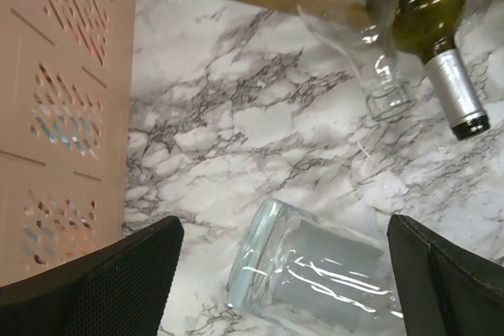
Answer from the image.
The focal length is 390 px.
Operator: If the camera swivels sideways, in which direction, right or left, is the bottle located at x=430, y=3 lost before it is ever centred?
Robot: left
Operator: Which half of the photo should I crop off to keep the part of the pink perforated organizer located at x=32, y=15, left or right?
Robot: right
